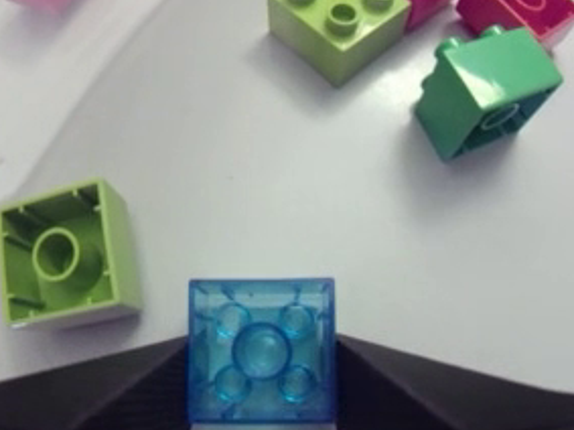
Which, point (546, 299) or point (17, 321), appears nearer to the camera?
point (17, 321)

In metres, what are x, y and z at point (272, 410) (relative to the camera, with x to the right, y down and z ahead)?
(-0.003, 0.042, 0.092)

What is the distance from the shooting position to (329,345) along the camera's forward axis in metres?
0.095

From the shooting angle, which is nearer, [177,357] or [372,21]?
[177,357]

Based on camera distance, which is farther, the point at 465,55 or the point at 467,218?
the point at 467,218

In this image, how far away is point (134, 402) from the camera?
0.061 m

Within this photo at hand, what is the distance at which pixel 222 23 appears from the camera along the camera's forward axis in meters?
0.145

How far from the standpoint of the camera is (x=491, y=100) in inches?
3.99

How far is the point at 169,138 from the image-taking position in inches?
5.21

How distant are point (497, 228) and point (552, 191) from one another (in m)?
0.025

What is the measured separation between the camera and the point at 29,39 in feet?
0.474

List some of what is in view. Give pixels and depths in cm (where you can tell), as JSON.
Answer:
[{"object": "upside-down lime brick", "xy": [65, 256], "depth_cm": 10.8}, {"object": "see-through blue brick", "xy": [264, 349]}]

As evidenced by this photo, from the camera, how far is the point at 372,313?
118 millimetres

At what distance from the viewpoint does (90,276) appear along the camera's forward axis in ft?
0.345

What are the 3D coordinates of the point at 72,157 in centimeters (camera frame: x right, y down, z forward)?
(-6.6, -1.8, 13.1)

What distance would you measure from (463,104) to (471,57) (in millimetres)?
12

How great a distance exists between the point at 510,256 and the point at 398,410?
0.080 metres

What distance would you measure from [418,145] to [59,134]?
112mm
